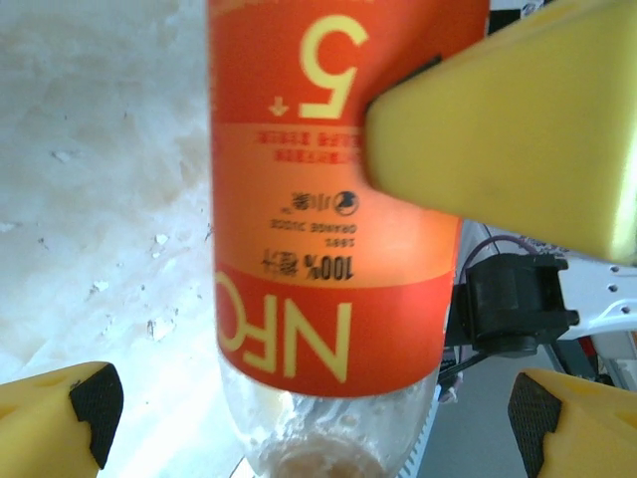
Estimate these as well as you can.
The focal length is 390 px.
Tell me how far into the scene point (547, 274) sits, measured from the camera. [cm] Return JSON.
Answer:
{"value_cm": 33.1}
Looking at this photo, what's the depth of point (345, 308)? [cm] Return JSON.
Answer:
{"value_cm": 7.3}
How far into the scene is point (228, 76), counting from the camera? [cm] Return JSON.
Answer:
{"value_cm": 7.1}
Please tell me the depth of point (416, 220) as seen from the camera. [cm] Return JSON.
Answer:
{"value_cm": 7.3}
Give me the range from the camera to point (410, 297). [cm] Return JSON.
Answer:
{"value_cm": 7.6}
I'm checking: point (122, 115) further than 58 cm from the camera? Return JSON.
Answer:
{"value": false}
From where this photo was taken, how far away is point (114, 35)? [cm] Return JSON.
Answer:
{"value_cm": 26.7}
